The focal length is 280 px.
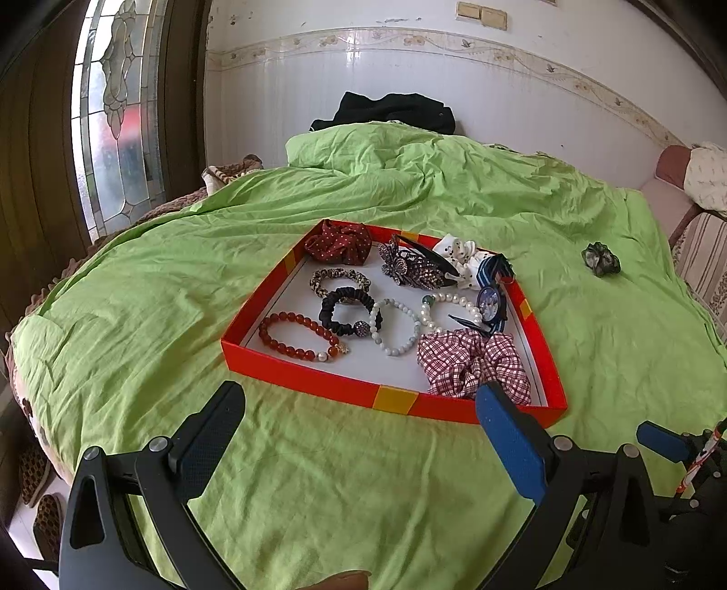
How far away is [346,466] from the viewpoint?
0.144 m

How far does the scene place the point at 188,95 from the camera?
69.7cm

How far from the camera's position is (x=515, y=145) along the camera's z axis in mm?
721

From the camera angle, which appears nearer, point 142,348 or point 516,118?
point 142,348

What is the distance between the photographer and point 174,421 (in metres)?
0.143

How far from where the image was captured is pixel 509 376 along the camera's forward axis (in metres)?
0.177

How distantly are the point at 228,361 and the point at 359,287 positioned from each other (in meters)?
0.146

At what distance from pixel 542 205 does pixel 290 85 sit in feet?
3.056

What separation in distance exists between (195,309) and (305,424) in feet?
0.508

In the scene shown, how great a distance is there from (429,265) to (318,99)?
888 mm

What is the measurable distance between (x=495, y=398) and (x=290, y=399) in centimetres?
13.7

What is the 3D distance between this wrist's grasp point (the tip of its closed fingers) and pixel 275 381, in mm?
85

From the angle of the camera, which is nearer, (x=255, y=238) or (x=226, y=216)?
(x=255, y=238)

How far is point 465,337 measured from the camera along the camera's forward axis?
0.673 feet

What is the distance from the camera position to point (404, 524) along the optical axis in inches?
4.50

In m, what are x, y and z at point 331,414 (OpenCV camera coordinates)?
(-0.020, 0.074, 0.176)

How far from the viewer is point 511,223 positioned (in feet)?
1.671

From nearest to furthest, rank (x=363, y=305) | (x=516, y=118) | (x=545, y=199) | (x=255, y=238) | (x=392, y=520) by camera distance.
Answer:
(x=392, y=520) < (x=363, y=305) < (x=255, y=238) < (x=545, y=199) < (x=516, y=118)

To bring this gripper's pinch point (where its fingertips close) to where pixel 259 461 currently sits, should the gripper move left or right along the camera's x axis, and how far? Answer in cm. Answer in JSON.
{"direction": "left", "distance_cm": 5.9}

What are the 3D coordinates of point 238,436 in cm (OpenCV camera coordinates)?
(-7.7, 8.3, 14.8)

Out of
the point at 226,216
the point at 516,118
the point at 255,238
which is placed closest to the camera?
the point at 255,238

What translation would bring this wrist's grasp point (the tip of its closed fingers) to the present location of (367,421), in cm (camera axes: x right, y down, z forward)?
(0.4, 4.4, 4.4)

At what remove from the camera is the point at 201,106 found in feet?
2.547

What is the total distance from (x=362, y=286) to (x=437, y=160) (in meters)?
0.456

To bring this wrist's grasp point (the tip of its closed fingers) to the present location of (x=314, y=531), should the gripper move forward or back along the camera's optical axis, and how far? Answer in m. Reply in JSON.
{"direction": "back", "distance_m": 0.022}

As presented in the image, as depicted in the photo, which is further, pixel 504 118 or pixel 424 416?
pixel 504 118

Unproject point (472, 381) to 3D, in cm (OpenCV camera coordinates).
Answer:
(7.1, 5.0, 16.4)
